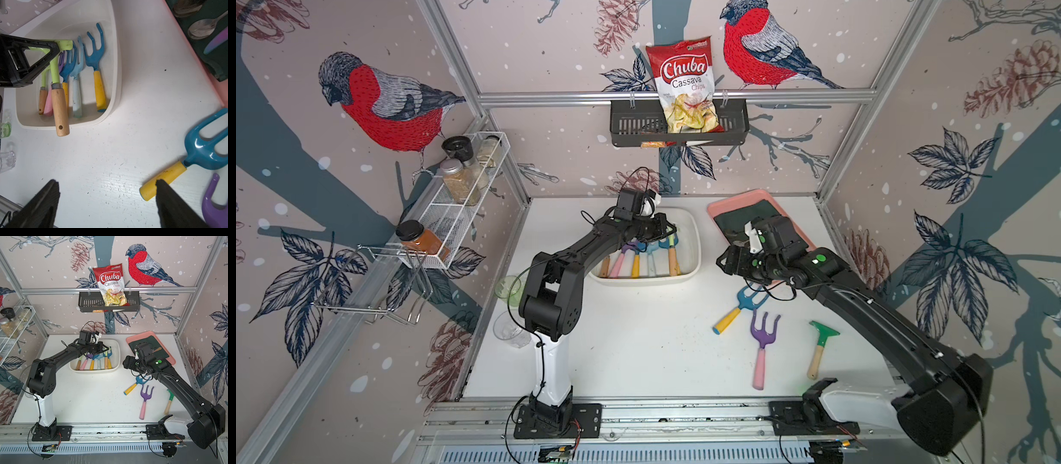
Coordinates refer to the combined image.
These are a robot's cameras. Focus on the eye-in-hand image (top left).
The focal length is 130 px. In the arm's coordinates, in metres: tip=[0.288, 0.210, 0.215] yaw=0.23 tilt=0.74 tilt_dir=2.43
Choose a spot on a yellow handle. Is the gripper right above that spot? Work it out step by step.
Yellow handle: pixel (99, 90)
Spot straight below the gripper: (151, 148)
Error right in the image ≈ -0.116 m
Error up in the image ≈ 0.128 m
Image right, in the arm's axes = (cos(yaw), sin(yaw)) = (cos(0.23), sin(0.23)) = (0.974, 0.228)
Image up, in the arm's axes = (-sin(yaw), cos(yaw)) = (-0.228, 0.974)
Move = error right · image right + error up · image up = -0.116 · (0.974, 0.228) + 0.128 · (-0.228, 0.974) = (-0.142, 0.098) m
Goal = tip + move = (0.288, 0.210) + (-0.142, 0.098) = (0.146, 0.308) m
Length of the move = √((-0.142)² + 0.098²) = 0.173 m
Lined up (within 0.02 m)? 0.173 ≥ 0.02, so no
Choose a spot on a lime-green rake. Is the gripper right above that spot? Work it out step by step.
Lime-green rake: pixel (58, 106)
Spot straight below the gripper: (151, 148)
Error right in the image ≈ -0.134 m
Error up in the image ≈ 0.076 m
Image right, in the arm's axes = (cos(yaw), sin(yaw)) = (cos(0.23), sin(0.23)) = (0.974, 0.228)
Image up, in the arm's axes = (-sin(yaw), cos(yaw)) = (-0.228, 0.974)
Move = error right · image right + error up · image up = -0.134 · (0.974, 0.228) + 0.076 · (-0.228, 0.974) = (-0.148, 0.043) m
Goal = tip + move = (0.288, 0.210) + (-0.148, 0.043) = (0.140, 0.253) m
Length of the move = √((-0.148)² + 0.043²) = 0.154 m
Lined up (within 0.02 m)? 0.154 ≥ 0.02, so no
